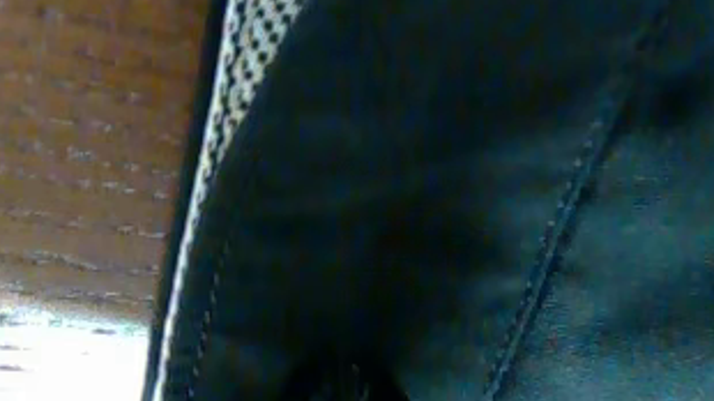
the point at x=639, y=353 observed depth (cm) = 10.0
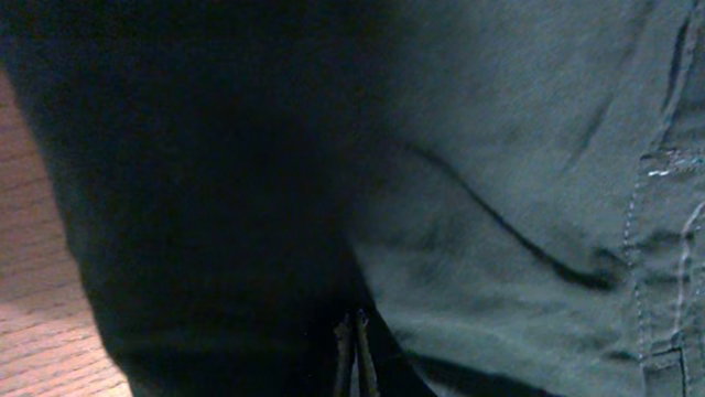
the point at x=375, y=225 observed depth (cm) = 8.7
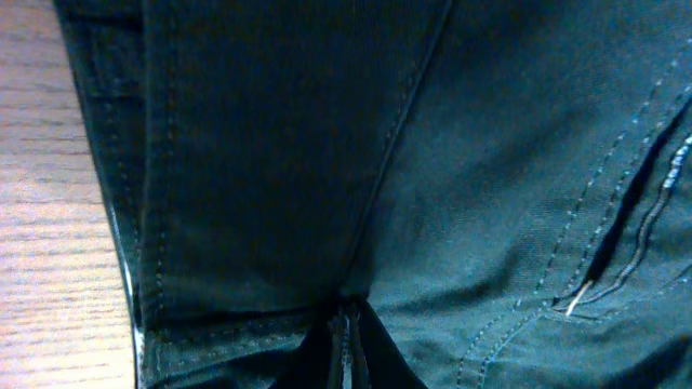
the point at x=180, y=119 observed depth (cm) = 6.5
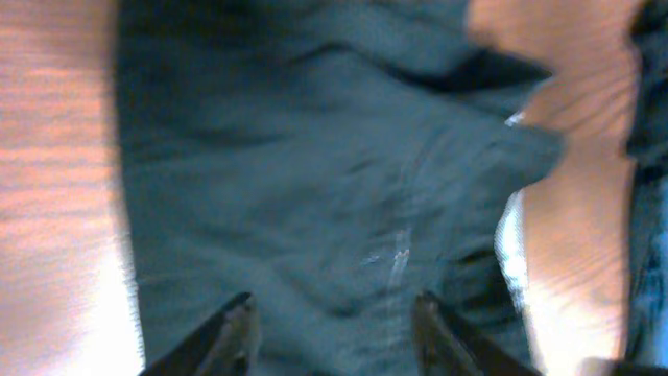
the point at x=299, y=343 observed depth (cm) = 24.0
